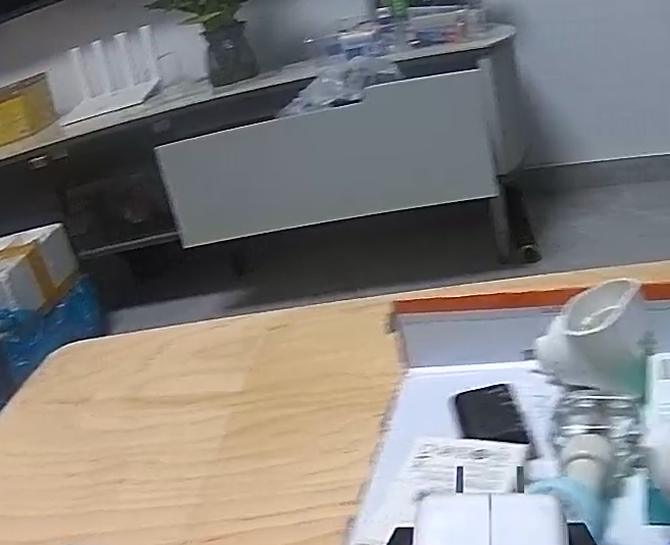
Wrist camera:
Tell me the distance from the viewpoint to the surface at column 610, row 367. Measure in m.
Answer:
Looks like 0.376 m.
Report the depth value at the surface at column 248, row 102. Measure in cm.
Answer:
144.7 cm or so.
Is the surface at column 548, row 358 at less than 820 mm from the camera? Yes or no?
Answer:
yes
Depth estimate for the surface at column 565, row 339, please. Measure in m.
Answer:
Estimated at 0.384 m.
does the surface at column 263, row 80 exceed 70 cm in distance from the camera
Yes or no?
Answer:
yes
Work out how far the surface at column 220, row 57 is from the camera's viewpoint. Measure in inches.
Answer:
I'd say 60.7 in.
